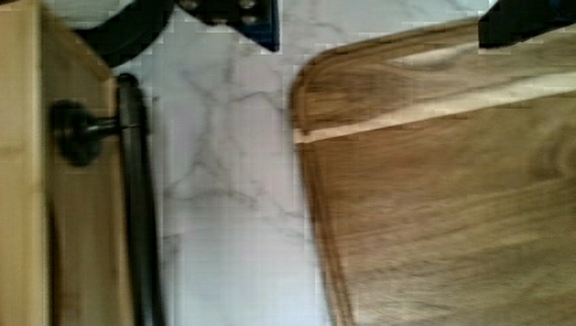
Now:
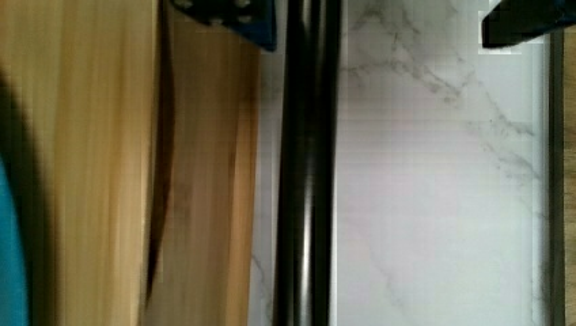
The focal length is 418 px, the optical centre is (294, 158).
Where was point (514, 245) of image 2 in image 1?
[304, 286]
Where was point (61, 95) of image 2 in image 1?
out of view
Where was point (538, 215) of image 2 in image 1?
[314, 264]
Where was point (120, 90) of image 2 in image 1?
[29, 247]
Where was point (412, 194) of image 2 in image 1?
[240, 270]
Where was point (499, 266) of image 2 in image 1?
[299, 303]
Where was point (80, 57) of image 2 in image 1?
[8, 235]
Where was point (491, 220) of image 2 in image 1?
[289, 274]
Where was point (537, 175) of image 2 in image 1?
[308, 240]
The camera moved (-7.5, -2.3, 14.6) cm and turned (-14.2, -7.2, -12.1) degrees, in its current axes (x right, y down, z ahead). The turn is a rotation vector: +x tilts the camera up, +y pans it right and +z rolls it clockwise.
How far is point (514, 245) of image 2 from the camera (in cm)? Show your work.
In image 1: (304, 286)
Lens distortion: small
Without the rotation = (304, 286) rotated by (14.2, 7.2, 12.1) degrees = (340, 184)
Parallax in x = 340 - 514 = -174 px
Pixels from centre = 340 - 294 = 46 px
Depth = (focal length * move right - pixels from centre * move ahead) / parallax = (418 * (-7.5) - 46 * 14.6) / (-174) = (-3135 - 671.6) / (-174) = -3806.6 / (-174) = 21.9 cm
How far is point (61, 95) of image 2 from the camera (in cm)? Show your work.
In image 1: out of view, so can't triangulate
Depth by eye ~ 12.4 cm
